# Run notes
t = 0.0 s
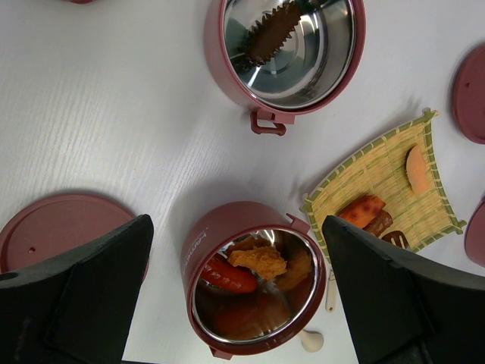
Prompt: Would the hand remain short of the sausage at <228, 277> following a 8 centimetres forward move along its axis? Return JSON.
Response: {"value": false}

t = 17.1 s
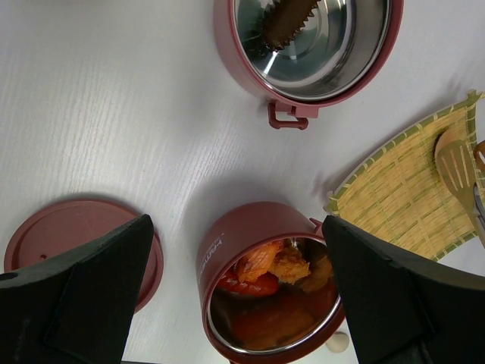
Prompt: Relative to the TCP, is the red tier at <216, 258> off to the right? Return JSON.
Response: {"value": false}

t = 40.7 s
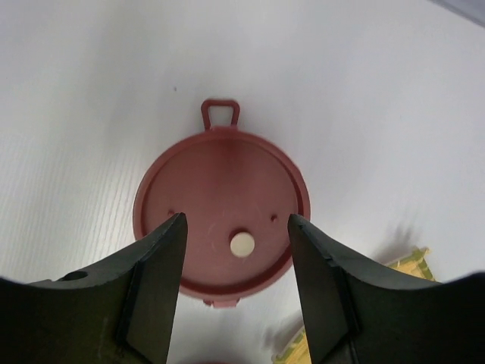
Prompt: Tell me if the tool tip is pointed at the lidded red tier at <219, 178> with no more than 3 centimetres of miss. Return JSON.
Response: {"value": false}

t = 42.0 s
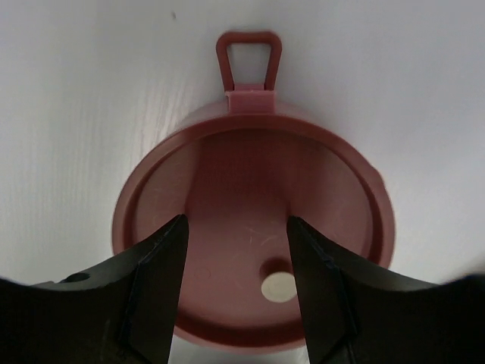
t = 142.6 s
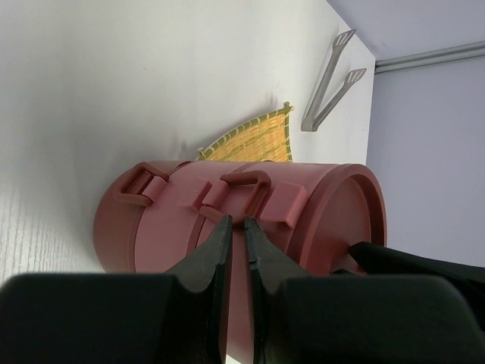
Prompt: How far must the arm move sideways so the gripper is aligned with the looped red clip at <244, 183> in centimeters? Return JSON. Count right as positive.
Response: {"right_cm": 0.2}

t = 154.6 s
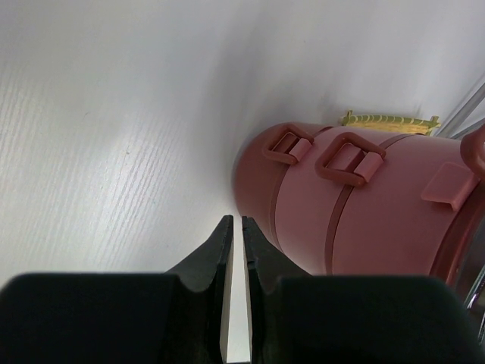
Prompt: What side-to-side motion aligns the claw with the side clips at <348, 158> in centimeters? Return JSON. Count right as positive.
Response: {"right_cm": 7.1}

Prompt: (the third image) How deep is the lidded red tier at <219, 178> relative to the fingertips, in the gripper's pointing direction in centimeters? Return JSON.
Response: {"value_cm": 8.4}

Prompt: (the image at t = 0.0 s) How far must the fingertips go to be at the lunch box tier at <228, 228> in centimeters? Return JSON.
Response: {"value_cm": 13.1}

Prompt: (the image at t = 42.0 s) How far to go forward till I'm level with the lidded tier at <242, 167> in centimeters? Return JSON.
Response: {"value_cm": 1.4}

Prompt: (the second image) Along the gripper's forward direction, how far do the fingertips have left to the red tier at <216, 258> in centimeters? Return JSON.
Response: {"value_cm": 3.6}

